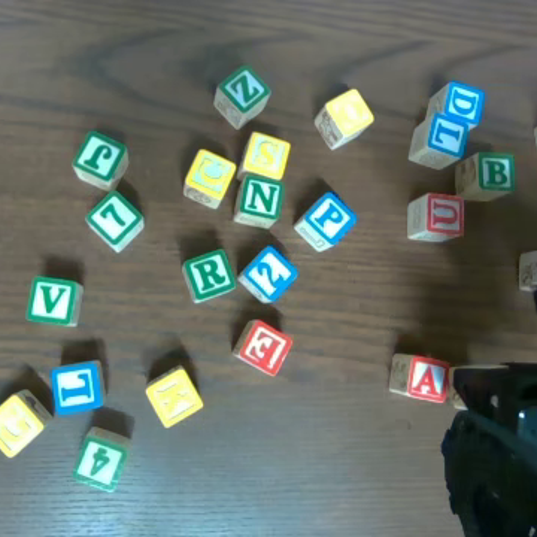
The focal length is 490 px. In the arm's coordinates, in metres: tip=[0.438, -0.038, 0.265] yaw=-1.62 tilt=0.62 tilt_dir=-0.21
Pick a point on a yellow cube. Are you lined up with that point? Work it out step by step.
Yellow cube: at (172, 394)
Where the gripper would land if lowered vertically: (164, 373)
Offset right in the image: about 0.006 m
Offset up in the image: about -0.014 m
Image right, in the arm's axes = (cos(yaw), sin(yaw)) = (cos(-1.62), sin(-1.62)) = (-0.049, -0.999)
Image up, in the arm's axes = (-sin(yaw), cos(yaw)) = (0.999, -0.049)
Move = offset right * image right + offset up * image up = 0.006 * (-0.049, -0.999) + (-0.014) * (0.999, -0.049) = (-0.014, -0.005) m
New position = tip + move = (0.438, -0.038) + (-0.014, -0.005) = (0.424, -0.043) m
Distance to move = sqrt((-0.014)^2 + (-0.005)^2) = 0.015 m
Lined up (within 0.02 m)? 0.015 < 0.02, so yes
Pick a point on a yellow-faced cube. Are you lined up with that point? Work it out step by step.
Yellow-faced cube: at (14, 424)
Where the gripper would land if lowered vertically: (164, 373)
Offset right in the image: about -0.097 m
Offset up in the image: about -0.034 m
Image right, in the arm's axes = (cos(yaw), sin(yaw)) = (cos(-1.62), sin(-1.62)) = (-0.049, -0.999)
Image up, in the arm's axes = (-sin(yaw), cos(yaw)) = (0.999, -0.049)
Move = offset right * image right + offset up * image up = -0.097 * (-0.049, -0.999) + (-0.034) * (0.999, -0.049) = (-0.029, 0.099) m
New position = tip + move = (0.438, -0.038) + (-0.029, 0.099) = (0.409, 0.061) m
Distance to move = sqrt((-0.029)^2 + 0.099^2) = 0.103 m
Lined up (within 0.02 m)? 0.103 >= 0.02, so no
